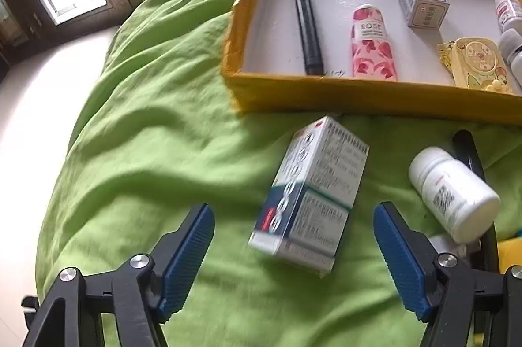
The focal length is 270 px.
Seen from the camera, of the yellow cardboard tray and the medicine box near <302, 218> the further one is the yellow cardboard tray.
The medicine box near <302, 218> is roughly 4 centimeters across.
